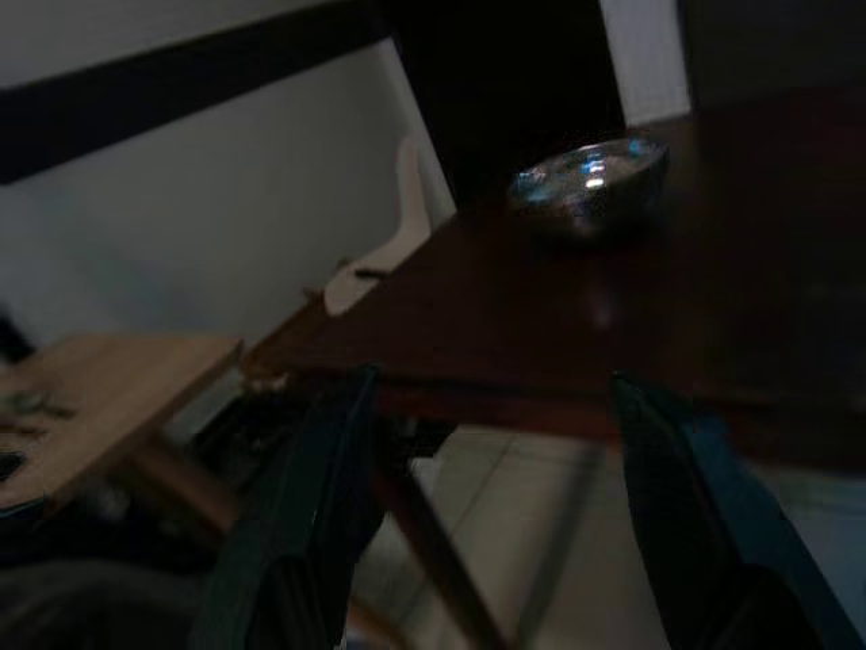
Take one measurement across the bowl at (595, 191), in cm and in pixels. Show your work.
Real span ≈ 13.9 cm
Opposite edges: (514, 208), (663, 178)
Apparent span = √((663 − 514)² + (208 − 178)²) = 152 px
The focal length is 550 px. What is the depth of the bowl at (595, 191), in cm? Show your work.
Depth = focal length × real span / apparent span = 550 × 13.9 / 152 = 50.3 cm
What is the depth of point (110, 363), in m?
0.761
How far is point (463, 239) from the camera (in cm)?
70.7
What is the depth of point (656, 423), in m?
0.089
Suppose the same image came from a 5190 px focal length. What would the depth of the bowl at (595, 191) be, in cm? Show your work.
Depth = focal length × real span / apparent span = 5190 × 13.9 / 152 = 474.6 cm
